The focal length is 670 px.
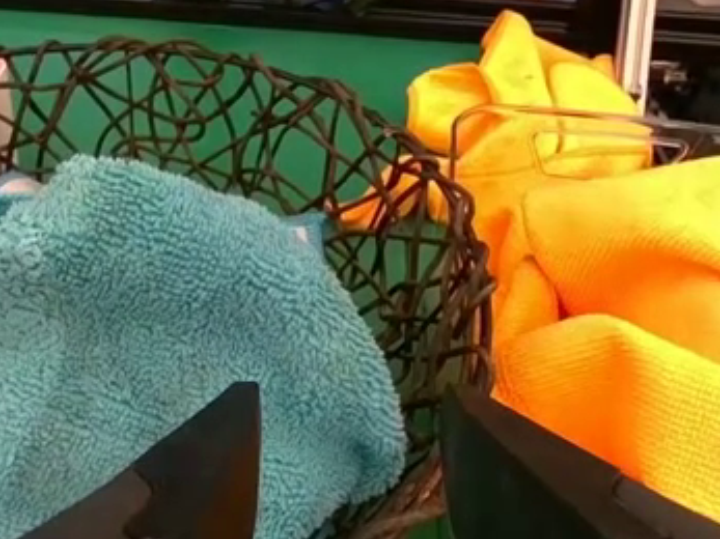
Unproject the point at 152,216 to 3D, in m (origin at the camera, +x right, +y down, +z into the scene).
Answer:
(-0.053, -0.013, 0.165)

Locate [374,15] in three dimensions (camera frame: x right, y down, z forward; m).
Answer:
(0.011, -0.235, 0.639)

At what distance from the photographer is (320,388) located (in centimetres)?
18.9

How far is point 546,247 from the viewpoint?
0.270 m

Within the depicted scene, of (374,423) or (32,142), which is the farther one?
(32,142)

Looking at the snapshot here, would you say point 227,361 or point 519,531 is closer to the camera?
point 519,531

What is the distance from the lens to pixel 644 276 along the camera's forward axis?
243 mm

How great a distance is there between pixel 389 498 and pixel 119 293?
10.3cm

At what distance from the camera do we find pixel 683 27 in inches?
27.75

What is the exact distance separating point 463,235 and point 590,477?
0.198m

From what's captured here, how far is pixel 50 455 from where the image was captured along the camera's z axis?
166 mm

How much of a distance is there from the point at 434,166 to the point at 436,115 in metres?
0.192

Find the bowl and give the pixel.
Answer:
(79, 104)

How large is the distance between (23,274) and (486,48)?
0.492m

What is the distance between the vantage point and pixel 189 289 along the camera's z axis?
0.172 m

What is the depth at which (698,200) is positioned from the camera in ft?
0.798

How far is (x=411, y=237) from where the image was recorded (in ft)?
1.002

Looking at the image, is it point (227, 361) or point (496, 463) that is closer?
point (496, 463)
